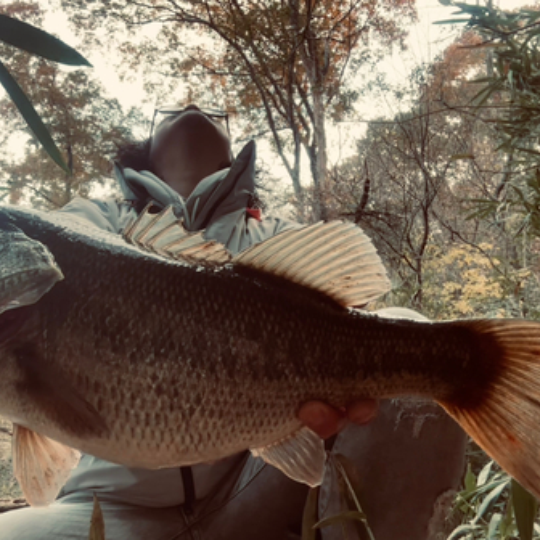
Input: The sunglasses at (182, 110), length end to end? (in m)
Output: About 0.143 m.
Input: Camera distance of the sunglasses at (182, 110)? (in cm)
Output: I'd estimate 107.1 cm.
